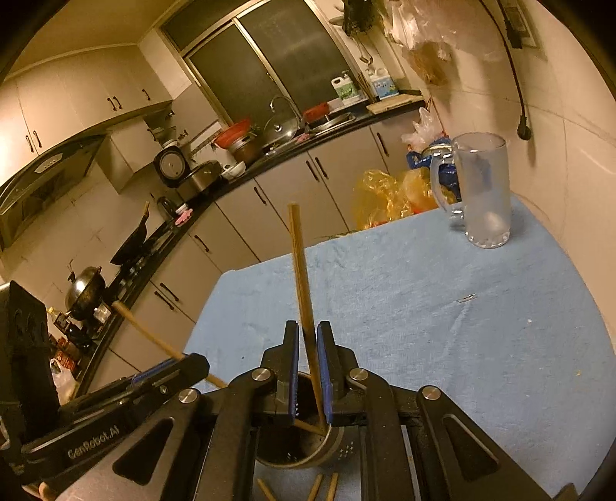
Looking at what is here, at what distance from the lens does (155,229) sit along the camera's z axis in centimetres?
155.6

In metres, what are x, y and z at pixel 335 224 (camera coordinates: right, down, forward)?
(0.203, -0.268, 1.484)

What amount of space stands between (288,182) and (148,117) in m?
1.374

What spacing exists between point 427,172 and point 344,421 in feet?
2.491

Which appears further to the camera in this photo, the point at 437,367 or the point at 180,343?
the point at 180,343

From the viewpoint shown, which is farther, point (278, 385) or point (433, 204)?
point (433, 204)

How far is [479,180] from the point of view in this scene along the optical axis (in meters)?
0.220

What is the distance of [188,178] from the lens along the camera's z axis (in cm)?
136.5

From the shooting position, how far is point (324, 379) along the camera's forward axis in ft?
0.261

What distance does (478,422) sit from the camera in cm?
13.8

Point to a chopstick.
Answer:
(302, 278)

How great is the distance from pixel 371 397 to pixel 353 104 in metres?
1.813

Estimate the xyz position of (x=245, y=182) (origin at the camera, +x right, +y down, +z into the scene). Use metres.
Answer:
(-0.362, -0.517, 1.370)

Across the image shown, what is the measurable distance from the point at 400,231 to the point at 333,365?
35.9 cm

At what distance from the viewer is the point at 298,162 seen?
1237 mm

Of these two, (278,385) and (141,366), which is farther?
(141,366)

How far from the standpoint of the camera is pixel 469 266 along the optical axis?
0.877 feet

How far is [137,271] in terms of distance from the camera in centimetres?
100.5
